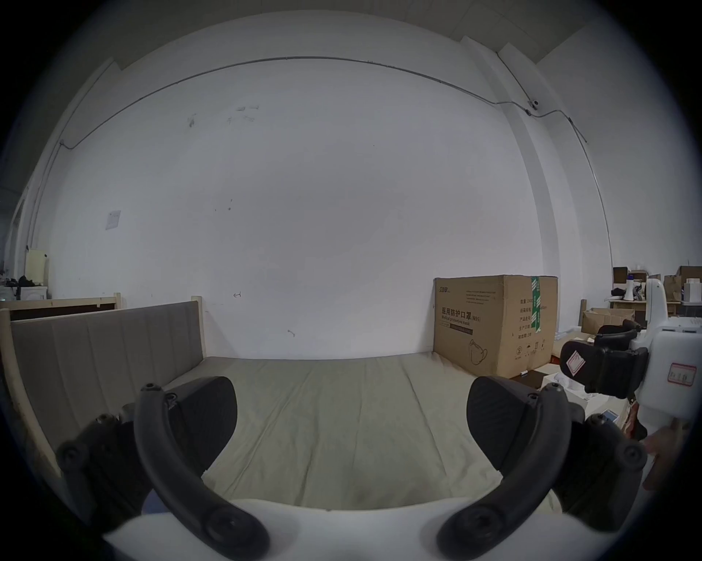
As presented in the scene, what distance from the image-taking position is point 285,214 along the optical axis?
119.2cm

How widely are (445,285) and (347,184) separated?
891 mm

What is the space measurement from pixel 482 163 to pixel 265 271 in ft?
6.447

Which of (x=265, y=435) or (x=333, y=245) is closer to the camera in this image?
(x=265, y=435)

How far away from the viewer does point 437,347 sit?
4.140 feet

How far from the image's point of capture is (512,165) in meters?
1.486

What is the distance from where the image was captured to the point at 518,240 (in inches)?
57.47

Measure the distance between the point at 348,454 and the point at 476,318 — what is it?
83.9 centimetres

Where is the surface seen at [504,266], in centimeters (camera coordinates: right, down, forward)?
(126.3, -12.8, 142.2)

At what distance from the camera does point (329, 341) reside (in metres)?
1.217

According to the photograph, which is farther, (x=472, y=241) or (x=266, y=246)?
(x=472, y=241)

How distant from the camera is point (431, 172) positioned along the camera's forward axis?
1.343 m

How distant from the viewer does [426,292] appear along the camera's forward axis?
52.06 inches

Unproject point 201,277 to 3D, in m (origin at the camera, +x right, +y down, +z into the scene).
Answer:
(-0.947, -0.028, 1.099)

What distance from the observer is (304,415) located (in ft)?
1.977

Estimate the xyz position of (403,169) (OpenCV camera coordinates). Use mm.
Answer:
(367, -797, 1311)

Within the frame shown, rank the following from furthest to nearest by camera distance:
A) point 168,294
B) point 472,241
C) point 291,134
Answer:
point 472,241 → point 291,134 → point 168,294

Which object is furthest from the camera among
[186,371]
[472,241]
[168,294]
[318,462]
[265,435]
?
[472,241]

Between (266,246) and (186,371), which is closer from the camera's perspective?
(186,371)

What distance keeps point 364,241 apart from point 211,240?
98.1cm

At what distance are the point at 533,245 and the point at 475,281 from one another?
1.332 meters

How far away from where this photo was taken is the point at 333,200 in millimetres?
1238

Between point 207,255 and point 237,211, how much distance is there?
34.1 cm
